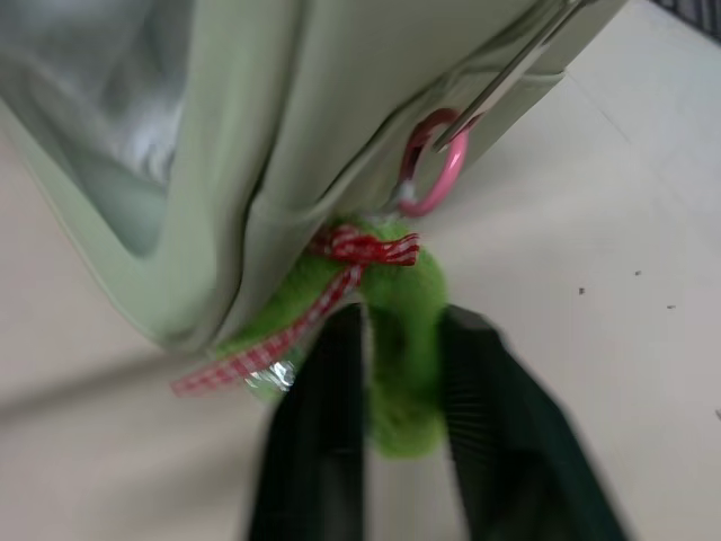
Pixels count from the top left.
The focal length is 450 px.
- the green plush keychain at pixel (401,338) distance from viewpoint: 9.3 centimetres
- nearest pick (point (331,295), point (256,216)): Point (256,216)
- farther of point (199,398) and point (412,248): Point (199,398)
